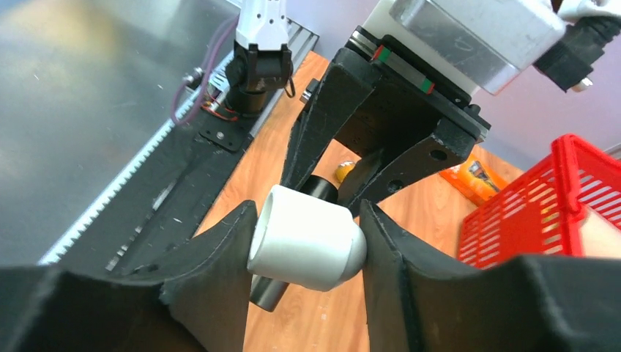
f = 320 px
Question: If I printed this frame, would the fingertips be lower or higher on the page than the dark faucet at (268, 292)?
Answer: Higher.

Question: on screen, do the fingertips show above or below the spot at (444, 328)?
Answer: Above.

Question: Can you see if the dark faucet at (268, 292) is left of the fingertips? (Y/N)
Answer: Y.

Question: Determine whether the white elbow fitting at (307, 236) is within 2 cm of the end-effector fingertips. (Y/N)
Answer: N.

